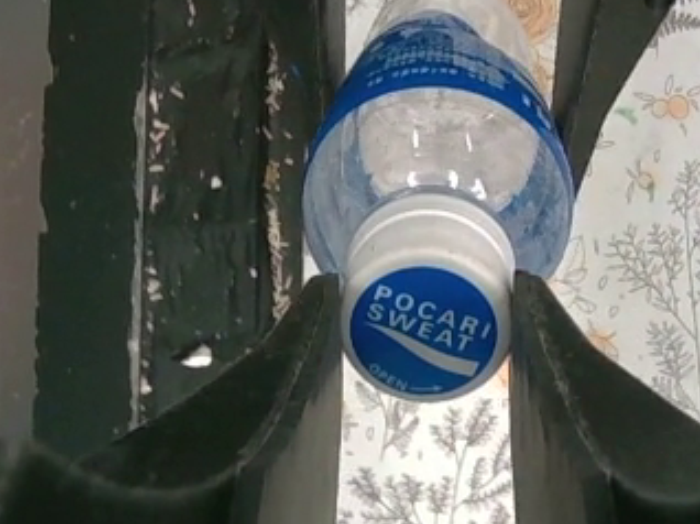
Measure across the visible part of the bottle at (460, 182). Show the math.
Real size ≈ 5.7 cm
Opposite edges: (307, 233), (562, 150)
Size in the image = √((562 − 307)² + (233 − 150)²) = 268 px
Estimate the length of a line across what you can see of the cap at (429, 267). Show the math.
Real size ≈ 3.4 cm
Opposite edges: (420, 398), (435, 194)
Size in the image = √((435 − 420)² + (398 − 194)²) = 205 px
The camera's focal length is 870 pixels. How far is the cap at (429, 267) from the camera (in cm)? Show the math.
Depth = focal length × real size / size in the image = 870 × 3.4 / 205 = 14.4 cm
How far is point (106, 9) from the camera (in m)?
0.474
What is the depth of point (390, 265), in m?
0.136
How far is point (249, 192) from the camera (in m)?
0.464
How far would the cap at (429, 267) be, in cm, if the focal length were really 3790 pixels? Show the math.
Depth = focal length × real size / size in the image = 3790 × 3.4 / 205 = 62.9 cm
